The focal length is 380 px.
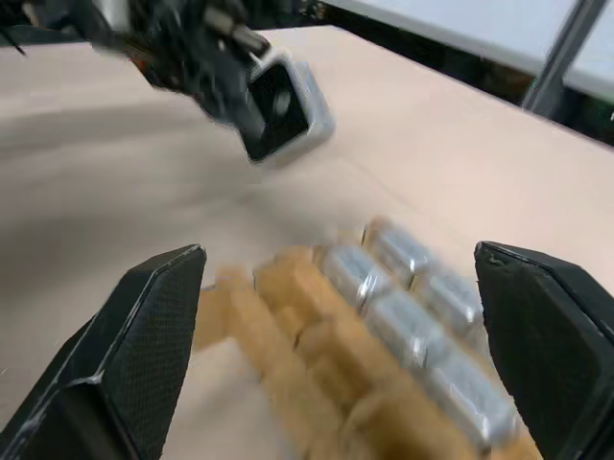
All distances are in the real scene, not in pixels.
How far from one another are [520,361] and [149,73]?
0.719 ft

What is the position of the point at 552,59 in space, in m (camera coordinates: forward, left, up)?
(0.775, -0.523, 0.355)

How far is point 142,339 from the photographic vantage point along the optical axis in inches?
2.62

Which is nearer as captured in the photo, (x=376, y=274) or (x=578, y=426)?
(x=578, y=426)

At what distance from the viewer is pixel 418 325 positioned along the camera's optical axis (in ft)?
0.662

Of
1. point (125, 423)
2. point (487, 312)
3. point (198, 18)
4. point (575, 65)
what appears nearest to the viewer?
point (125, 423)

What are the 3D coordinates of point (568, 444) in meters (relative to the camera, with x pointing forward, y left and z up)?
(0.065, -0.047, -0.037)

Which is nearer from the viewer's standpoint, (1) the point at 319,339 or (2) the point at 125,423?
(2) the point at 125,423

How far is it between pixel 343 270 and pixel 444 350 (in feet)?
0.225

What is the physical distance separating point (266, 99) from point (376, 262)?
122mm

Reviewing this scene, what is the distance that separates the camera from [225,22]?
7.92 inches

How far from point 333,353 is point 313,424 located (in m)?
0.036

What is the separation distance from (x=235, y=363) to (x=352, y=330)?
7.8 centimetres

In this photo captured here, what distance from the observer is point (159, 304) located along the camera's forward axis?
0.240 ft

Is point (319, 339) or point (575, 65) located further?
point (575, 65)

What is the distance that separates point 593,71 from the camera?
0.748 meters

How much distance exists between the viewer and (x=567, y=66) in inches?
30.32

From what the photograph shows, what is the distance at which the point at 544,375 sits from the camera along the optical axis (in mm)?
70

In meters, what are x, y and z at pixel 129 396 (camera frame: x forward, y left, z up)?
(0.062, 0.028, -0.028)

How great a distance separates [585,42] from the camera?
0.741 metres

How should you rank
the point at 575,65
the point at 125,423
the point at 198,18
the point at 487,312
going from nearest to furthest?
the point at 125,423 → the point at 487,312 → the point at 198,18 → the point at 575,65

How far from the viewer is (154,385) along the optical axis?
7.0 cm

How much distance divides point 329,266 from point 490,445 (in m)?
0.117
